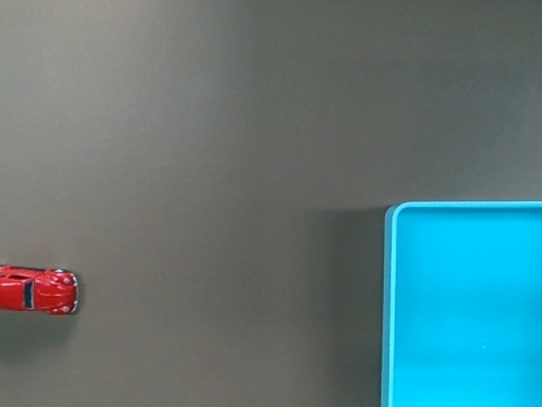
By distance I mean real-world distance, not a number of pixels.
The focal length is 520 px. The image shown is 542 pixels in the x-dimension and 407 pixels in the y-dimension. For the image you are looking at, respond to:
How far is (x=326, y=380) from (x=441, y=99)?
12.69 inches

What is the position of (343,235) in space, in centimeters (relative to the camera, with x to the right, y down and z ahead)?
(7.8, 3.5, 55.1)

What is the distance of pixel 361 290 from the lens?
552 millimetres

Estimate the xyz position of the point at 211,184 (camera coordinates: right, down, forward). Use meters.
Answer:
(-0.062, -0.019, 0.557)

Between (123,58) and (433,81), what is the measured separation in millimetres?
317

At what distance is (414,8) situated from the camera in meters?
0.538

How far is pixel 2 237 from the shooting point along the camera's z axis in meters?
0.575

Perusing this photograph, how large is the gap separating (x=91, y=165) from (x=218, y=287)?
185 mm

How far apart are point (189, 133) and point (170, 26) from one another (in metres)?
0.108

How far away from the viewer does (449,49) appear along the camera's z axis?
0.537 m

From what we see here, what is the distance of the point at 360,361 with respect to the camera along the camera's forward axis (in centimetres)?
55.5

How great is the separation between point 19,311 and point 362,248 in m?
0.382

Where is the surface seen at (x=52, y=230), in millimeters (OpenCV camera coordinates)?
(-235, 30, 572)

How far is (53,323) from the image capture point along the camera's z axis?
577mm

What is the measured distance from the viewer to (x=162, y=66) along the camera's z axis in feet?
1.821

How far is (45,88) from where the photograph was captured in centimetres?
56.3

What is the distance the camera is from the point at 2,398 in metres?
0.583

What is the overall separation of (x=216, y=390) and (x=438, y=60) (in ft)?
1.384
